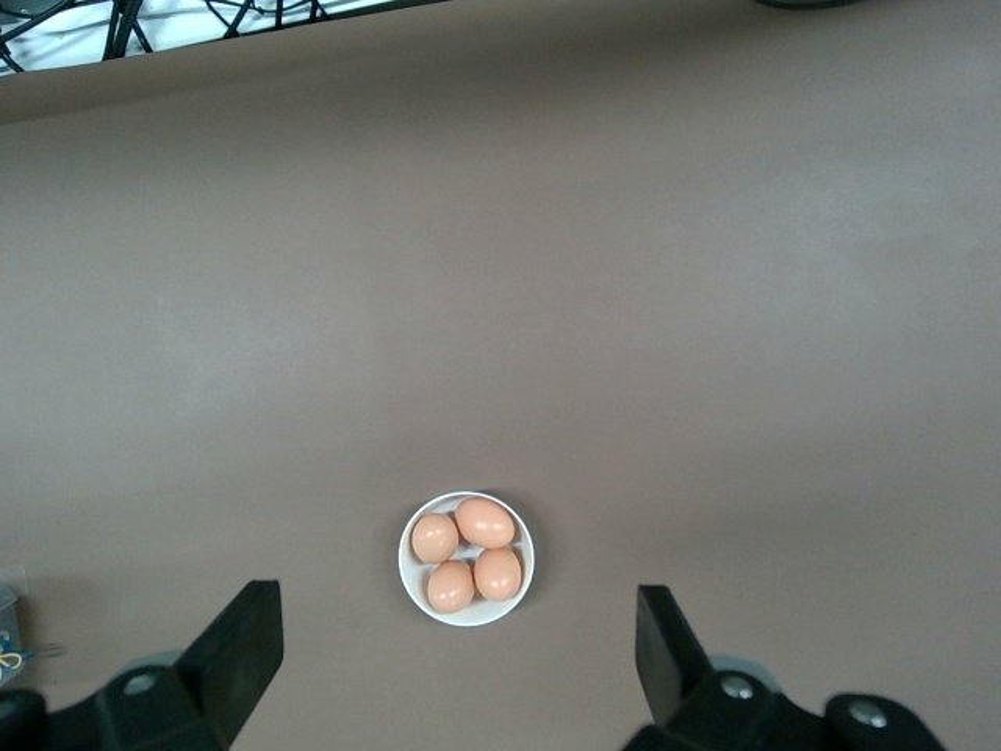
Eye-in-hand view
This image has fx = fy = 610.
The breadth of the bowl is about 12 cm.
